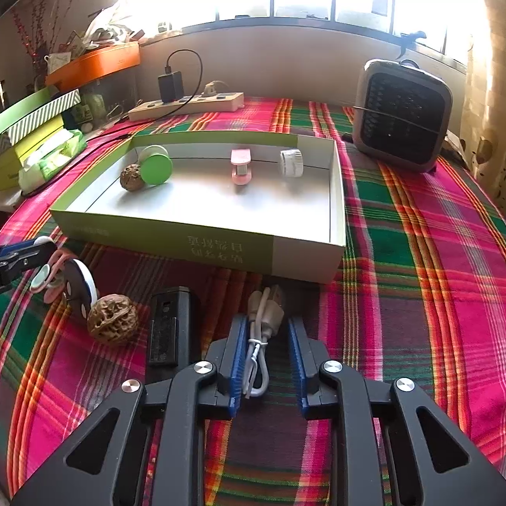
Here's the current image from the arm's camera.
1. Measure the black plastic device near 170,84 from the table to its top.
85 millimeters
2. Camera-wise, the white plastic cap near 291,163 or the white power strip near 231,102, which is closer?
the white plastic cap
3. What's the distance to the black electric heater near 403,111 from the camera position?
198 millimeters
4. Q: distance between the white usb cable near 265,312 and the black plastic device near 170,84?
496 millimeters
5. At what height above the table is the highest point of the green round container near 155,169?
32 millimeters
